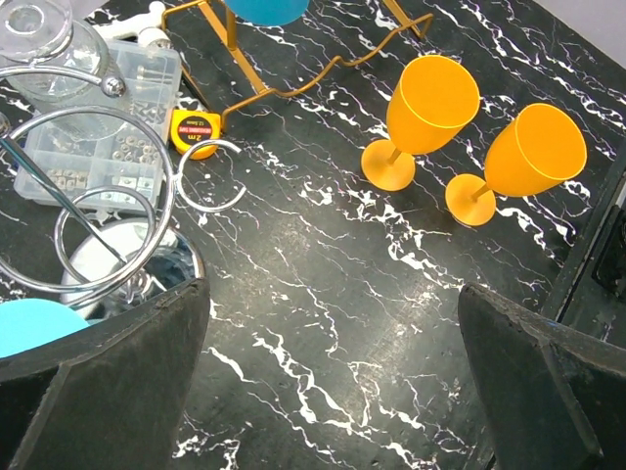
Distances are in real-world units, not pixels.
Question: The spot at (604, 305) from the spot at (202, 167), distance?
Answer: The distance from the spot at (604, 305) to the spot at (202, 167) is 56.7 centimeters.

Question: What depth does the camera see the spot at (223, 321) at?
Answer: The camera sees the spot at (223, 321) at a depth of 47.5 centimeters.

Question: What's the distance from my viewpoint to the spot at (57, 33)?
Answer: Looking through the camera, the spot at (57, 33) is about 26.0 centimeters away.

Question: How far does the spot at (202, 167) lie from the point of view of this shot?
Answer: The camera is separated from the spot at (202, 167) by 52.3 centimeters.

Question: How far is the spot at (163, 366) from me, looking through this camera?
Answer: Along the camera's viewing axis, the spot at (163, 366) is 11.5 centimeters out.

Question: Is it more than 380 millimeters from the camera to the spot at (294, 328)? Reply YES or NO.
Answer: YES

